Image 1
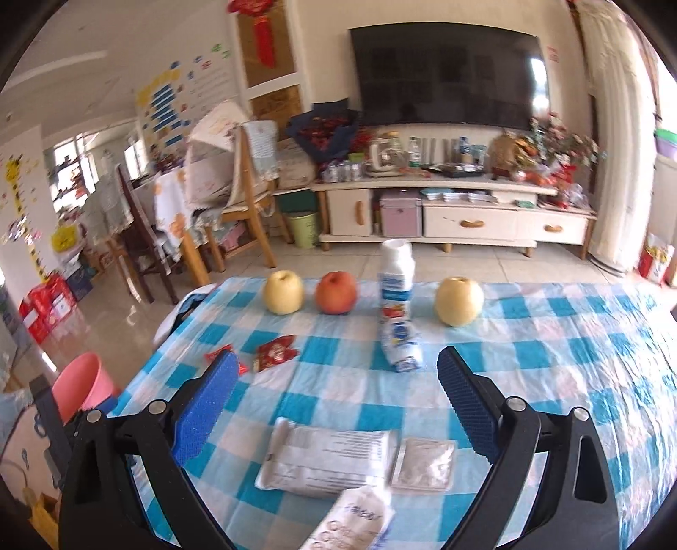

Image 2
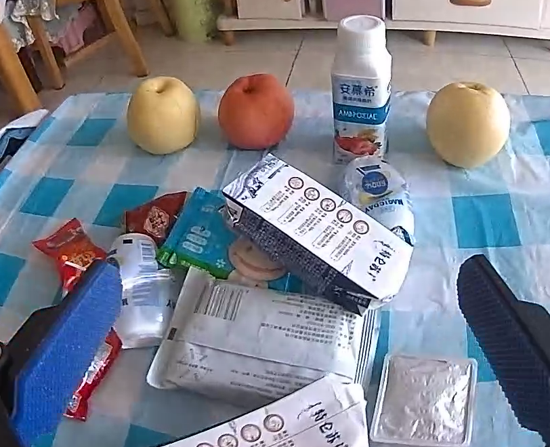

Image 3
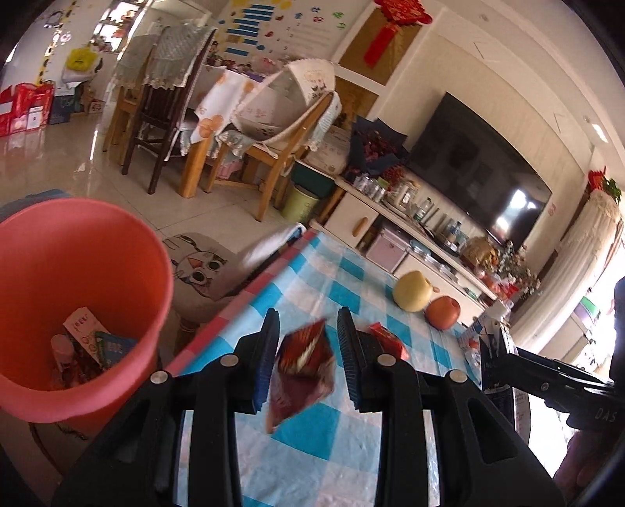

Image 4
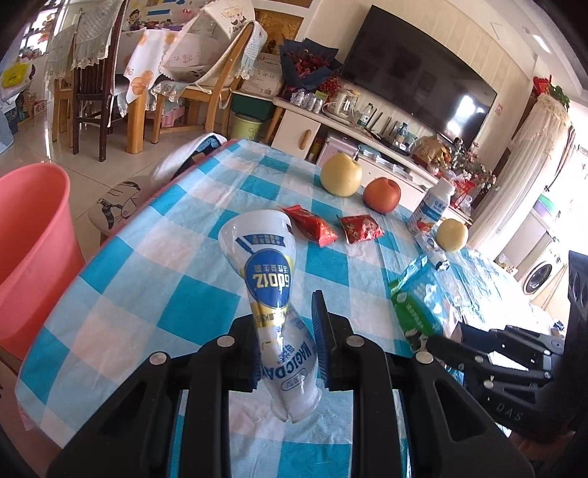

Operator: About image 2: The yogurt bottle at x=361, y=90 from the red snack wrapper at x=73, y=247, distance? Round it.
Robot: 28 cm or so.
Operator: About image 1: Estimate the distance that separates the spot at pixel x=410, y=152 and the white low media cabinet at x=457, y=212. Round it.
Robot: Approximately 47 cm.
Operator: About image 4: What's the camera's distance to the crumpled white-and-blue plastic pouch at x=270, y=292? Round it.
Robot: Close to 8 cm.
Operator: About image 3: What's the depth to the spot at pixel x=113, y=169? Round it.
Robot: Maybe 108 cm.
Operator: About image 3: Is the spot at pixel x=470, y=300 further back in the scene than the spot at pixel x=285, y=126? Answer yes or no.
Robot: yes
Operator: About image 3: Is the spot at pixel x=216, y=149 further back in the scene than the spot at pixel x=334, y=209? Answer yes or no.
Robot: no
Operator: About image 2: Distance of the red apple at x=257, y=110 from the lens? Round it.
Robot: Its depth is about 38 cm.
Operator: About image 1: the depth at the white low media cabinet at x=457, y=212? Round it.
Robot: 129 cm.
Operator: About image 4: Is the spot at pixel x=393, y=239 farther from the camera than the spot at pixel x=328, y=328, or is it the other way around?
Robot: The spot at pixel x=393, y=239 is farther.
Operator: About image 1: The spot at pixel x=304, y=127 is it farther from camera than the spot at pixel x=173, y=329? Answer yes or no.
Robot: yes
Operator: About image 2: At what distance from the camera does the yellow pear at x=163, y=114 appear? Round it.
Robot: 39 cm, roughly.
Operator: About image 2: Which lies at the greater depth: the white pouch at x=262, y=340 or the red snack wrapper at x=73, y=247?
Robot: The red snack wrapper.
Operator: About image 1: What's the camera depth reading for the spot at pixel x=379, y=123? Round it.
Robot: The spot at pixel x=379, y=123 sits about 137 cm away.
